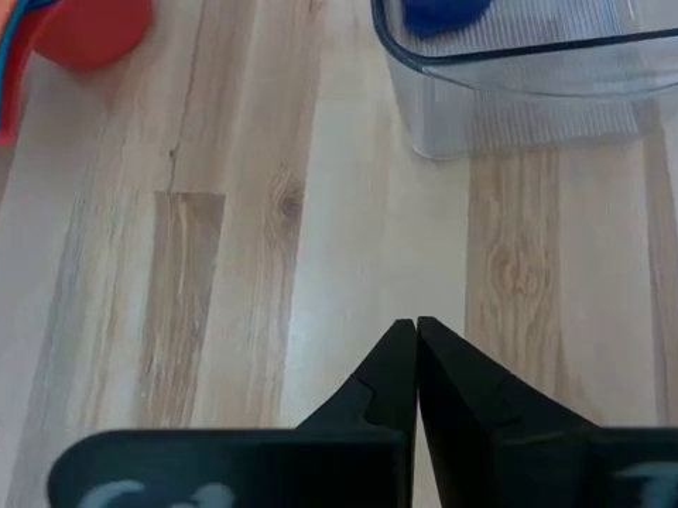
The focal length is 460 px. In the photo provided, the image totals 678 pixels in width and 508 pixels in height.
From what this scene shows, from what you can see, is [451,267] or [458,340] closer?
[458,340]

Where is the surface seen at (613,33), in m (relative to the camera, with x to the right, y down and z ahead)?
(0.155, -0.125, 0.246)

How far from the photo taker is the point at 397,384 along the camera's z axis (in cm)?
7.0

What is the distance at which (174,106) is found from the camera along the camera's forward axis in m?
0.274

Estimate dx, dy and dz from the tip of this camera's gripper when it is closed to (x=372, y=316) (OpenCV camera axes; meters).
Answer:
(-0.001, 0.011, 0.121)

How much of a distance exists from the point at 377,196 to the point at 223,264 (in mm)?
89

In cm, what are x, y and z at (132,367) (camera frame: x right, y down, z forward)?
(-10.6, 5.8, 24.1)

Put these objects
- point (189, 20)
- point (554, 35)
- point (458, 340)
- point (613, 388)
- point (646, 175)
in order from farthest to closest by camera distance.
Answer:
point (189, 20) > point (554, 35) > point (646, 175) > point (613, 388) > point (458, 340)

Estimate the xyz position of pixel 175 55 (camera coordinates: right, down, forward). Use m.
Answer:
(-0.097, -0.119, 0.282)

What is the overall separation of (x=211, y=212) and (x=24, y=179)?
11.5 cm

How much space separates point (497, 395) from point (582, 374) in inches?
6.90

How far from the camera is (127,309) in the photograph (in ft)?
0.815

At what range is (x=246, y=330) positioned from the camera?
0.237m

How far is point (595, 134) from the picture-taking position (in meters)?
0.235

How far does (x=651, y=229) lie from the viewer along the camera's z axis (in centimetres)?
22.0

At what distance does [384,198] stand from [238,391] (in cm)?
12.4

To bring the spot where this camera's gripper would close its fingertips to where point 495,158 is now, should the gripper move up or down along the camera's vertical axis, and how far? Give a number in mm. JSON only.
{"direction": "up", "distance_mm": 71}

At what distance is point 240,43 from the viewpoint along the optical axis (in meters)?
0.278

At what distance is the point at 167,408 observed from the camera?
0.233m

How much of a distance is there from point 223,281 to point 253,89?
0.113m

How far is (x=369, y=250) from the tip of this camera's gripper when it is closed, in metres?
0.131

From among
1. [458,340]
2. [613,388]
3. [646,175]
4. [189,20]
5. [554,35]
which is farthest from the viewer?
[189,20]

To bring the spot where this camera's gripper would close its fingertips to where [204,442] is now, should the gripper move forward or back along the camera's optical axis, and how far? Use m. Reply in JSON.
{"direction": "back", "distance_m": 0.073}

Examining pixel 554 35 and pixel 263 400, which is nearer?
pixel 263 400

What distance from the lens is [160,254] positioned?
25.3 cm

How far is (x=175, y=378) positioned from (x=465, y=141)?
0.195 m
